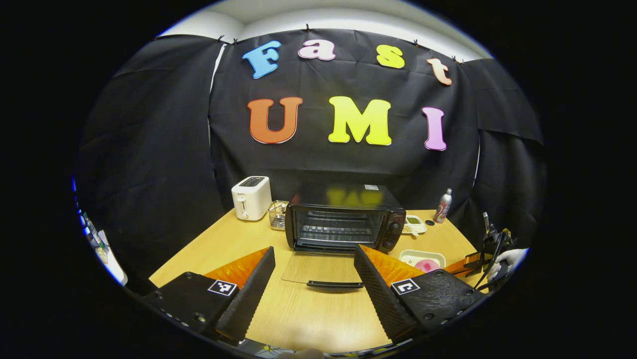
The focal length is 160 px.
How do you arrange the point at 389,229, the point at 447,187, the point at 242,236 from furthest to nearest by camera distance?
the point at 447,187 > the point at 242,236 > the point at 389,229

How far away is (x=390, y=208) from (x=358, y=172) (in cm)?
44.9

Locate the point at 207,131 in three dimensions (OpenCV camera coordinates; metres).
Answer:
(-0.628, -0.332, 0.706)

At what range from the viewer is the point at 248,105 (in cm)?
73.6

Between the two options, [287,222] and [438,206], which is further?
[438,206]

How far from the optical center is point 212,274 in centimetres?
7.6

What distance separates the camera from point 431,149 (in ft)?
2.367

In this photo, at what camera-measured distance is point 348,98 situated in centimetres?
71.3

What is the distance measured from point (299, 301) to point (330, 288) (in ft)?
0.276

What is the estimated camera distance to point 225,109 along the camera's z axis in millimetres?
724

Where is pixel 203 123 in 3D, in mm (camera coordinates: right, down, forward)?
(-640, -379, 660)

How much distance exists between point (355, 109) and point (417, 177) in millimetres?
543

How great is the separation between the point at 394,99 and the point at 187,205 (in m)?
1.307

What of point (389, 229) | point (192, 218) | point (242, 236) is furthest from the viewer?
point (192, 218)

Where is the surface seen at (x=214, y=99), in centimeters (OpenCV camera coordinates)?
(-61.4, -56.4, 66.9)

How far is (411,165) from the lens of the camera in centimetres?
76.7

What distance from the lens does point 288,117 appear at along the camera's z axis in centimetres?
76.4

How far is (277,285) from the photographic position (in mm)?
319

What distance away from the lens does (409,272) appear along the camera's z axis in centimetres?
8.1

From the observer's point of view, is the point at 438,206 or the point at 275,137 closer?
the point at 438,206

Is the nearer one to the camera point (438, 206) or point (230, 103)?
point (438, 206)

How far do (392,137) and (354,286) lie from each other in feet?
2.583

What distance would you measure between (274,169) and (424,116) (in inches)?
36.55
